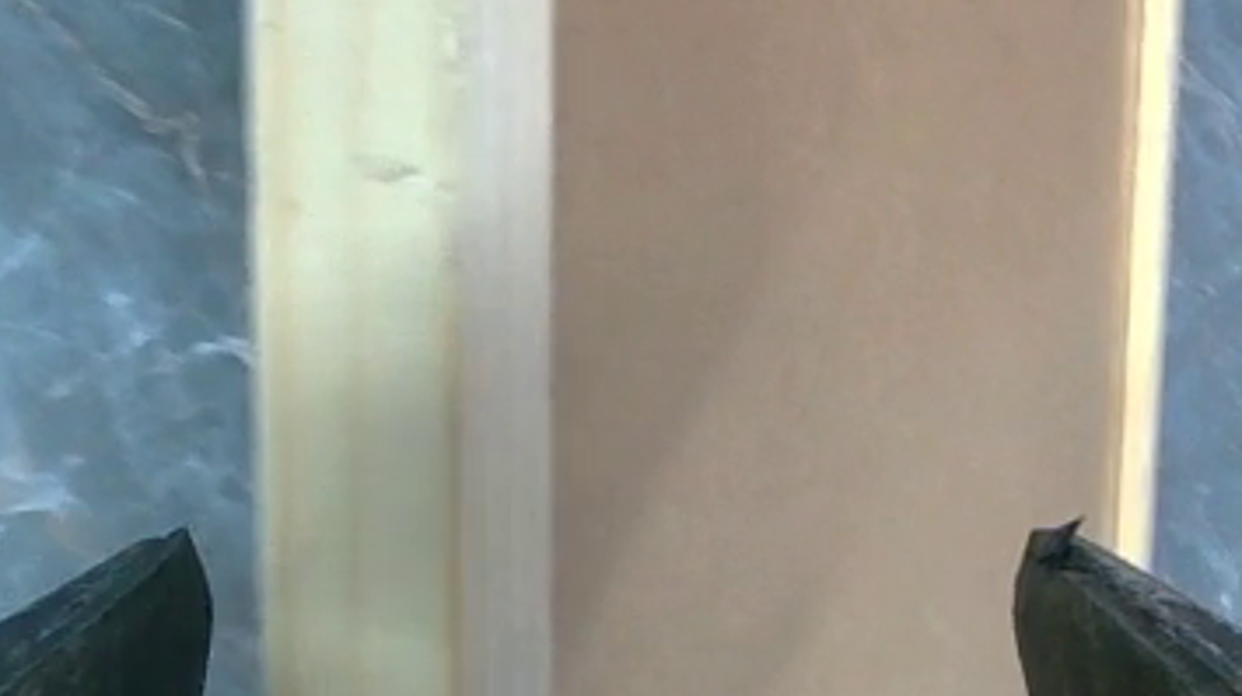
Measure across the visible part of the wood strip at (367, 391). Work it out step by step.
True span ~ 2.3 cm
Endpoints: (260, 391), (547, 391)
Span in the image = 547 - 260 = 287 px
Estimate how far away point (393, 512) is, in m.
0.117
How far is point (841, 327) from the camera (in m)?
0.207
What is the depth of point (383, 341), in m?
0.116
